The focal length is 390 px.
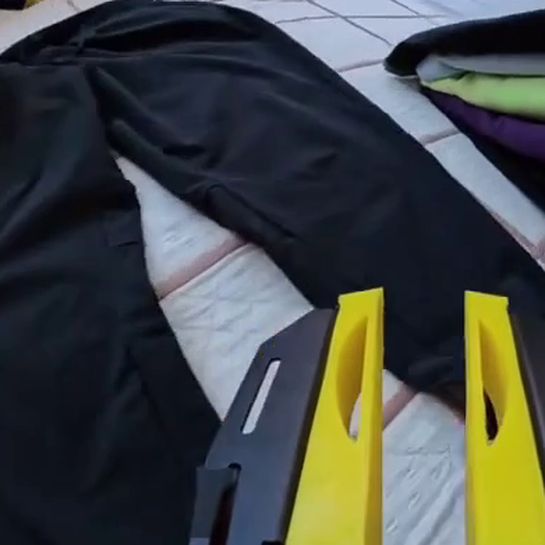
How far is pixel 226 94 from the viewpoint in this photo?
48.1cm

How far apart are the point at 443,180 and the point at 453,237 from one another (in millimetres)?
79

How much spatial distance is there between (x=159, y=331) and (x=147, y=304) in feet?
0.083

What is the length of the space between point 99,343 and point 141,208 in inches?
5.55

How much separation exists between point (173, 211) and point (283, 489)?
339mm

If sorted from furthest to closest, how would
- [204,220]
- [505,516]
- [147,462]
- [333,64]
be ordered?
[333,64] → [204,220] → [147,462] → [505,516]

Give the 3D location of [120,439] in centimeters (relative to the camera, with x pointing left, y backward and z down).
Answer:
(11.1, -25.3, 10.5)

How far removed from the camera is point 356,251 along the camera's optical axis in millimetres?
340

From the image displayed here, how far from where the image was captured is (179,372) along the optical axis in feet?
0.886

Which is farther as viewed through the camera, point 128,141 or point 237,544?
point 128,141

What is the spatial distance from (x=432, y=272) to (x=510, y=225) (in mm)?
131

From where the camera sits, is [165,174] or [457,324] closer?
[457,324]

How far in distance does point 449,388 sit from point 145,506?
0.761 feet

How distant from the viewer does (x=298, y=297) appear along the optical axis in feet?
1.046

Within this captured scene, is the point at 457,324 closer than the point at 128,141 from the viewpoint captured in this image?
Yes

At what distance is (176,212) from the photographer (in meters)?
0.376

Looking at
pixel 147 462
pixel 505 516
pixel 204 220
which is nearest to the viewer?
pixel 505 516

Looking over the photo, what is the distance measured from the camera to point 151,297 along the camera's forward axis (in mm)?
303

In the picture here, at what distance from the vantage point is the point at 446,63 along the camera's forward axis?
1.462 feet

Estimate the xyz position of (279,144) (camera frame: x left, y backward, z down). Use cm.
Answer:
(-0.1, -42.3, -13.7)

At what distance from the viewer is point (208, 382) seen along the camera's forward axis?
0.923 ft

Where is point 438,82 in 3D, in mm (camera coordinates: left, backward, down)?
(-203, -482, -272)

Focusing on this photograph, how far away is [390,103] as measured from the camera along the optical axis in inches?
19.49
